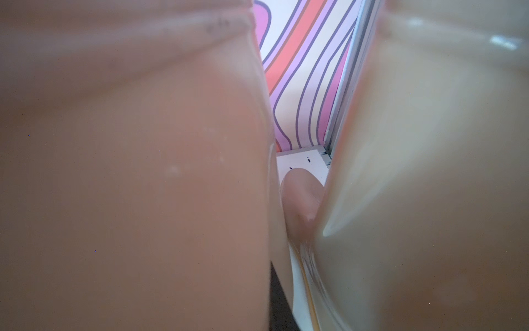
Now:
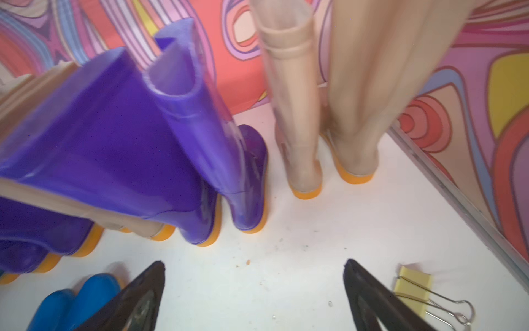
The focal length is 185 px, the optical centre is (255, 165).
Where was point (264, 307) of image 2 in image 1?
out of view
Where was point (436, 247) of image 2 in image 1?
out of view
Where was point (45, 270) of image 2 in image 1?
out of view
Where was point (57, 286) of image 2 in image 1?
out of view
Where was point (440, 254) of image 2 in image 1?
out of view
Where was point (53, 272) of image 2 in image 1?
out of view
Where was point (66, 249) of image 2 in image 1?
out of view
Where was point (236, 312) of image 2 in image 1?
out of view
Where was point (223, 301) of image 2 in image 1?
out of view
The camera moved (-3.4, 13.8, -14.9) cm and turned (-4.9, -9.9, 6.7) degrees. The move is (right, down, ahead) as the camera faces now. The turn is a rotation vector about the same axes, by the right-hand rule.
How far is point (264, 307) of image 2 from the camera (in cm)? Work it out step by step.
Match in image 1: out of view, so can't triangulate
Estimated depth ≈ 26.6 cm
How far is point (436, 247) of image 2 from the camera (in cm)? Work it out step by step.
Match in image 1: out of view, so can't triangulate
Estimated depth ≈ 25.3 cm
